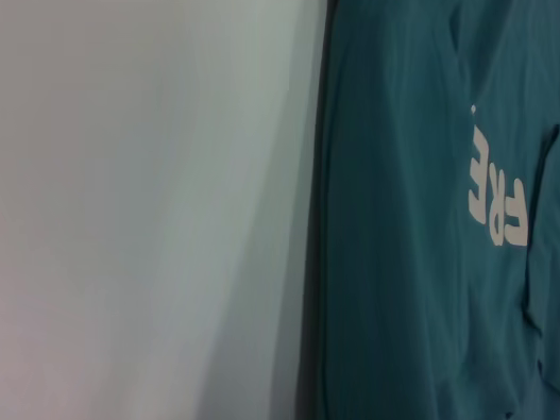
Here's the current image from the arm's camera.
Prompt: How far away from the viewer does the point at (81,83) sit (centimeters)? Roughly is fine. Number only.
Response: 14

Prompt: The point at (538,21) is how far from the camera (centimeters)? Roughly is fine. Number only.
Response: 53

Prompt: Q: distance between the point at (538,21) and the point at (341,72) (centimeters)? Roughly is fine. Number only.
Response: 36

